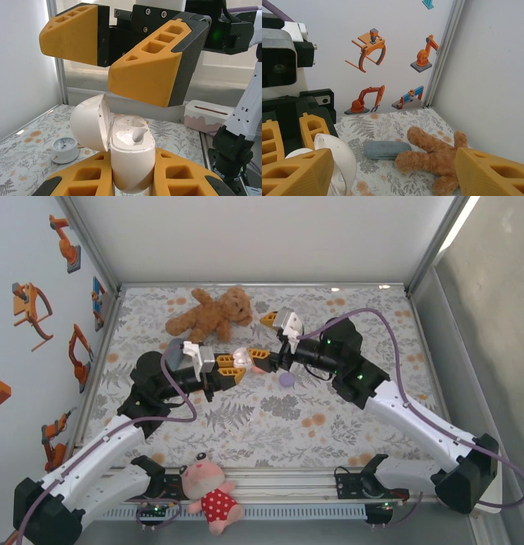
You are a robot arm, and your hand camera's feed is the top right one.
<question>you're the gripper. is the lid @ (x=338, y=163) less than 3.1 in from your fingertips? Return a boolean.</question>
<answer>True</answer>
